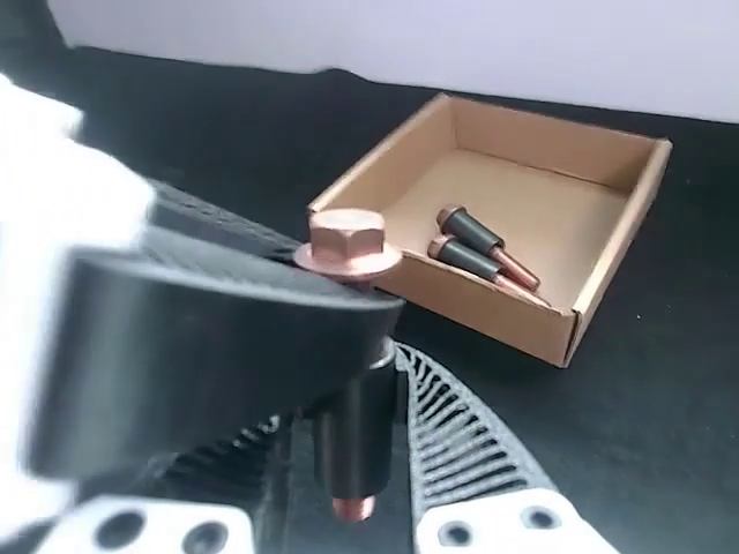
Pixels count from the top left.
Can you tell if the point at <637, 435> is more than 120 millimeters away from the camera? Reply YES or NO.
YES

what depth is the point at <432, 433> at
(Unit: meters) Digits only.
0.098

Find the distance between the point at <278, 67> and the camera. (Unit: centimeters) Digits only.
57.3

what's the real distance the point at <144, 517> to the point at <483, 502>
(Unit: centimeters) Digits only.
4.9

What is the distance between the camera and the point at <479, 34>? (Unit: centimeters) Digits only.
45.3

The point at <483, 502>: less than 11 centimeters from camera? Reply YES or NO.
YES

